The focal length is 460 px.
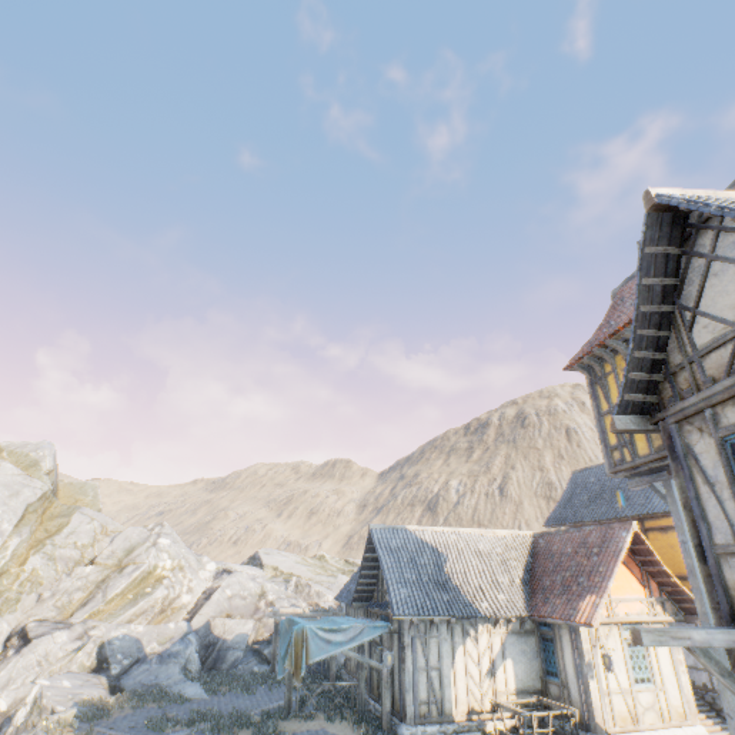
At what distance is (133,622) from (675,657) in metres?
24.3

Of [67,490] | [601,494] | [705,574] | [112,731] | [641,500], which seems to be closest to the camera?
[705,574]

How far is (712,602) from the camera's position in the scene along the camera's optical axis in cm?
658

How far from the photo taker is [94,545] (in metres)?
29.4

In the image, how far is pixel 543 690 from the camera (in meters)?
16.5

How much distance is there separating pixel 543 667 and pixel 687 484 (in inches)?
512

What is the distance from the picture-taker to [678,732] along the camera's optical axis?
14.9 m

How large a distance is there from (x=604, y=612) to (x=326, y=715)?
10225 mm

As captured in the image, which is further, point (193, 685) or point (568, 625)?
point (193, 685)

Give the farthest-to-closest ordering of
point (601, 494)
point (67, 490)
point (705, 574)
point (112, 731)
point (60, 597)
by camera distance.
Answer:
point (67, 490) → point (60, 597) → point (601, 494) → point (112, 731) → point (705, 574)

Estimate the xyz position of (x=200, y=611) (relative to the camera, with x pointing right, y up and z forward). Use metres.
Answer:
(-9.47, -13.77, 26.43)

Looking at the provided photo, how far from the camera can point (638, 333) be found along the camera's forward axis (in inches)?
293

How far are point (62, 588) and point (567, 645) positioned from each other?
25279 millimetres

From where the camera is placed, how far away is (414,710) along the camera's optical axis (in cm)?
1503

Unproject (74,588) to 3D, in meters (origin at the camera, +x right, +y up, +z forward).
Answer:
(-16.05, -12.06, 25.44)

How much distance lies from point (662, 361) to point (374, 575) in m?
15.6

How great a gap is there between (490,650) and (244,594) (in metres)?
17.9

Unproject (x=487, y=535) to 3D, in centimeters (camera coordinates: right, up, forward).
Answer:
(519, -724, 2014)

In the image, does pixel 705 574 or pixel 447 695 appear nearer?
pixel 705 574

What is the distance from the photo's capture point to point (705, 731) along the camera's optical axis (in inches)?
598

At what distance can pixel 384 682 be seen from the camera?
51.2 feet

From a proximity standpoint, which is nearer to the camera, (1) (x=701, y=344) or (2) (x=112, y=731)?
(1) (x=701, y=344)

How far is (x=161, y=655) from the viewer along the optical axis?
2200cm
